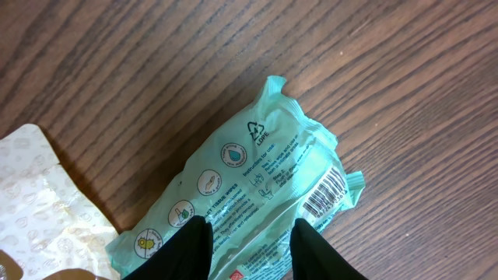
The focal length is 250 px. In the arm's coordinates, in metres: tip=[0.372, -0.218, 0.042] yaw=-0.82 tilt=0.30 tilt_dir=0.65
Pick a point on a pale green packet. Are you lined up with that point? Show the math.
Pale green packet: pixel (263, 178)
Spot straight below the gripper: (246, 209)
Error right in the picture ≈ 0.007 m
Error up in the picture ≈ 0.014 m
Picture right, in the arm's axes = (cos(yaw), sin(yaw)) = (cos(-0.82), sin(-0.82)) = (0.682, -0.731)
Picture up, in the arm's axes = (-sin(yaw), cos(yaw)) = (0.731, 0.682)
Move = error right × picture right + error up × picture up = 0.007 × (0.682, -0.731) + 0.014 × (0.731, 0.682) = (0.015, 0.004) m
New position = tip + move = (0.372, -0.218) + (0.015, 0.004) = (0.387, -0.214) m
Length of the move = √(0.015² + 0.004²) = 0.016 m
Lined up (within 0.02 m)? 0.016 < 0.02, so yes
